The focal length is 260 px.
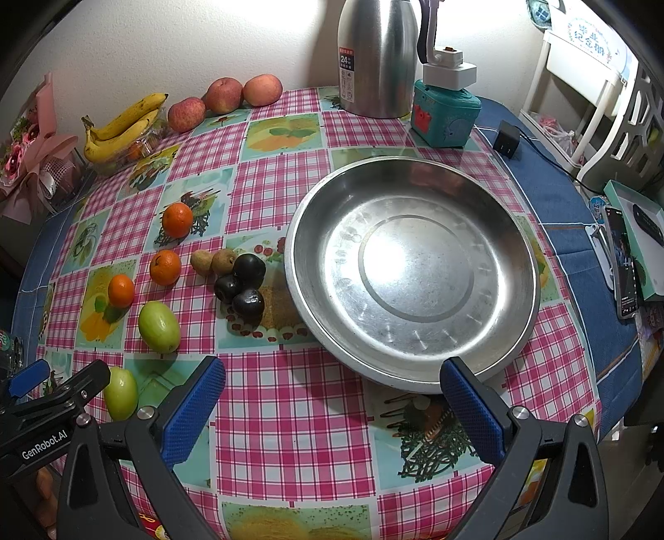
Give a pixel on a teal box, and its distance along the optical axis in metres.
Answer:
(446, 114), 0.245 metres

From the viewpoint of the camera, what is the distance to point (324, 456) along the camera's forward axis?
0.155 meters

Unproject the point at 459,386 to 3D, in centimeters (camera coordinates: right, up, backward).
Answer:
(5.0, -3.9, -8.4)

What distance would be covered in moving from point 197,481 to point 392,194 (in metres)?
0.337

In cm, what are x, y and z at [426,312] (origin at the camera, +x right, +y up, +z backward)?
(8.1, -2.3, -20.6)

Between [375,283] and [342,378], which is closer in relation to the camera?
[342,378]

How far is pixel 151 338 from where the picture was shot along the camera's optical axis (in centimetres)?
17.3

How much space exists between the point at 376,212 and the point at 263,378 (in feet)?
0.624

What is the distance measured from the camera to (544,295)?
0.665 feet

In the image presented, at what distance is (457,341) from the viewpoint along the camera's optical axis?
191mm

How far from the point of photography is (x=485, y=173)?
0.279m

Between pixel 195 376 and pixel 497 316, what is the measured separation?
0.757ft

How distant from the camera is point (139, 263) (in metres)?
0.245

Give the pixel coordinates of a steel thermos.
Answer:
(378,58)

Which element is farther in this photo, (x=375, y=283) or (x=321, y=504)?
(x=375, y=283)

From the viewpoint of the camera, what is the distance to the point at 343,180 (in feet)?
0.783

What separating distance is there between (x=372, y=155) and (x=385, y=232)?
4.90 inches

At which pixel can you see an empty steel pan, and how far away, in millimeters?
(411, 270), 223 millimeters

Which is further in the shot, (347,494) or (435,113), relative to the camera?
(435,113)

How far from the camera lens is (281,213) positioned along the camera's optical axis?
0.258 metres
